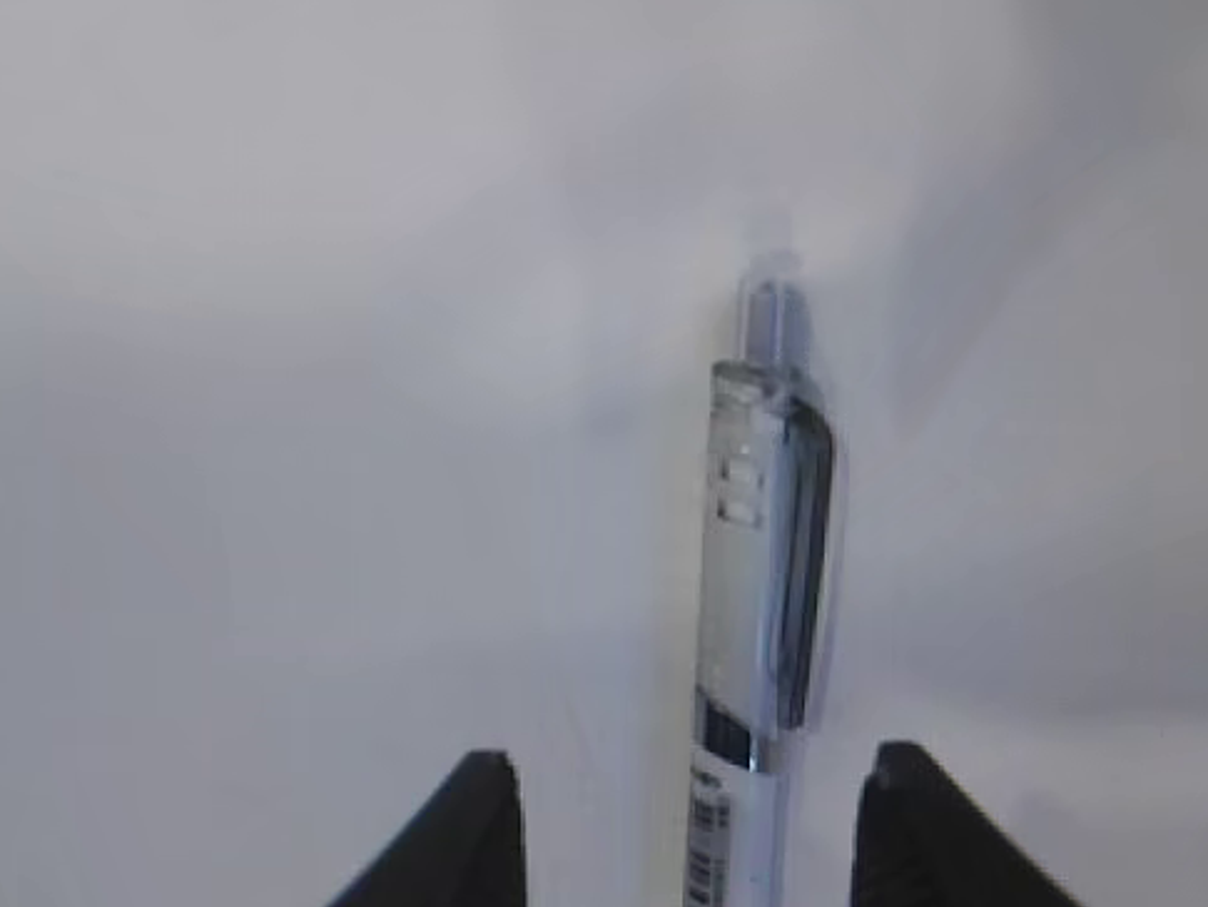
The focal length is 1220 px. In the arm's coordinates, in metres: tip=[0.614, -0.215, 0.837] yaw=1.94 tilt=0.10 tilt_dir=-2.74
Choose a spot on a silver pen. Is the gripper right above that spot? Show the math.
Silver pen: pixel (770, 447)
Where the gripper would land: (678, 610)
Gap right in the image ≈ 0.012 m
Gap up in the image ≈ 0.024 m
Image right, in the arm's axes = (cos(yaw), sin(yaw)) = (cos(1.94), sin(1.94)) = (-0.361, 0.933)
Image up, in the arm's axes = (-sin(yaw), cos(yaw)) = (-0.933, -0.361)
Move = gap right × image right + gap up × image up = 0.012 × (-0.361, 0.933) + 0.024 × (-0.933, -0.361) = (-0.027, 0.003) m
New position = tip + move = (0.614, -0.215) + (-0.027, 0.003) = (0.587, -0.212) m
Distance to move = √((-0.027)² + 0.003²) = 0.027 m
Lined up (within 0.02 m)? 0.027 ≥ 0.02, so no
